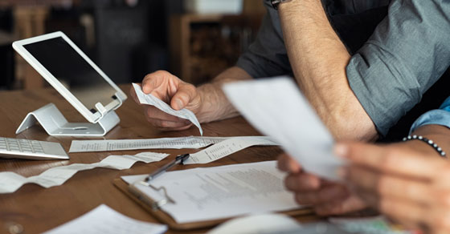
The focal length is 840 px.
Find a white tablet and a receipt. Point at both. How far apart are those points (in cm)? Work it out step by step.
White tablet: pixel (71, 74), depth ≈ 154.2 cm
Receipt: pixel (145, 143), depth ≈ 138.2 cm
Offset across the image ≈ 19.3 cm
Depth offset = 154.2 - 138.2 = 16.0 cm
Total distance = √(offset across the image² + depth offset²) = √(19.3² + 16.0²) = 25.1 cm
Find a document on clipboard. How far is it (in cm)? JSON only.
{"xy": [214, 193], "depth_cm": 109.4}
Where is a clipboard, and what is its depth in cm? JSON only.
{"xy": [170, 221], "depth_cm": 101.5}
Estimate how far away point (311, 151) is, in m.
0.899
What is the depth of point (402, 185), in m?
0.892
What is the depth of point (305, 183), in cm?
99.0
